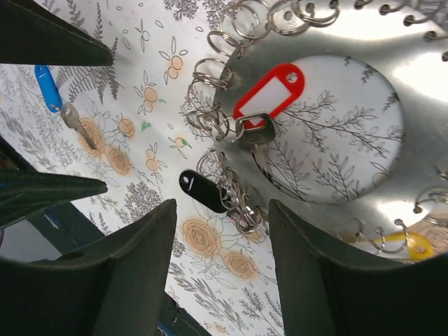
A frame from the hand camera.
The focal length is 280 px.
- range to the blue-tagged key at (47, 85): 0.267 m
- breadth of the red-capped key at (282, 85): 0.022 m
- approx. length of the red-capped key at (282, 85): 0.037 m
